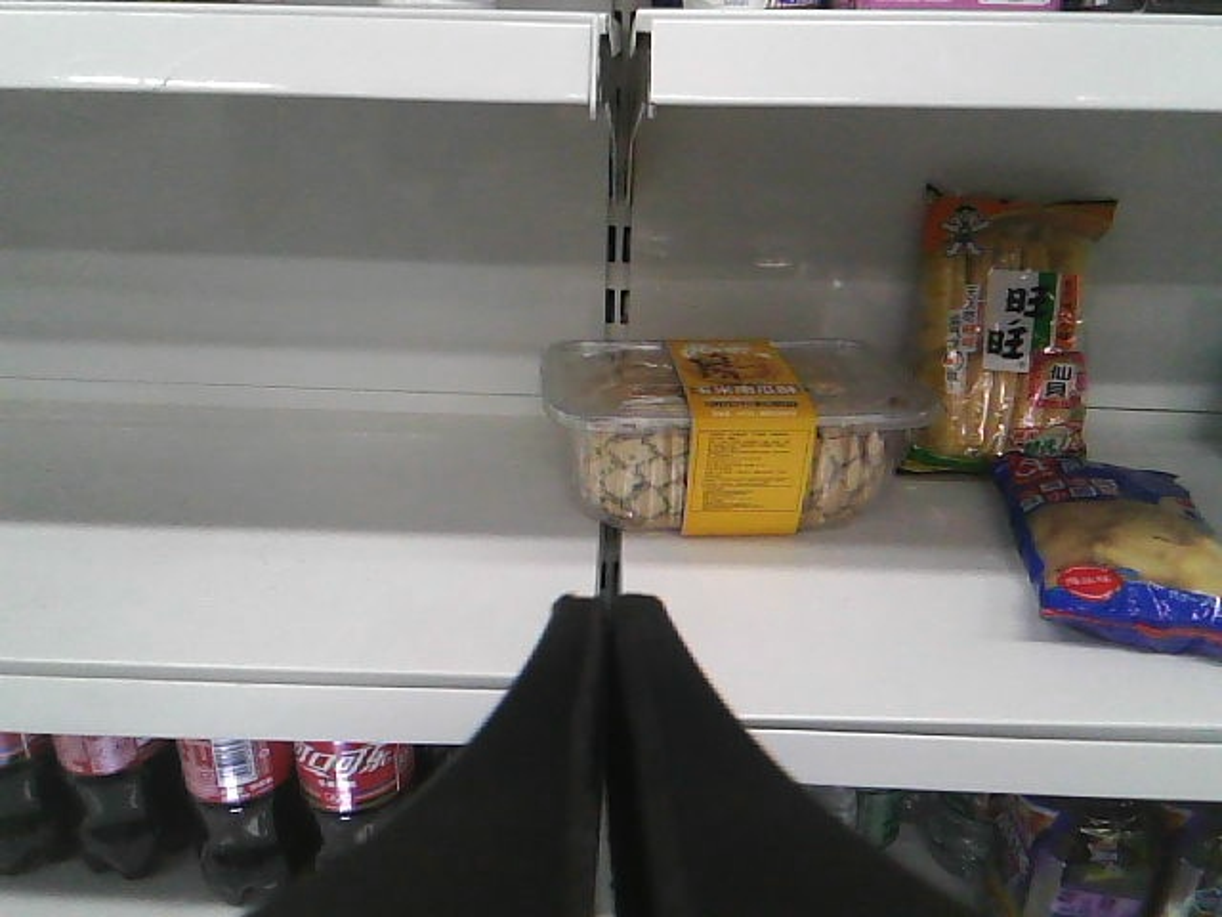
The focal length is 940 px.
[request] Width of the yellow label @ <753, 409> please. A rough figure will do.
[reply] 7 centimetres.
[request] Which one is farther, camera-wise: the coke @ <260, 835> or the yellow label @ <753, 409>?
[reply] The coke.
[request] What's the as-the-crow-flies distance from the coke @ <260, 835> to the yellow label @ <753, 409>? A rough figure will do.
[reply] 44 centimetres.
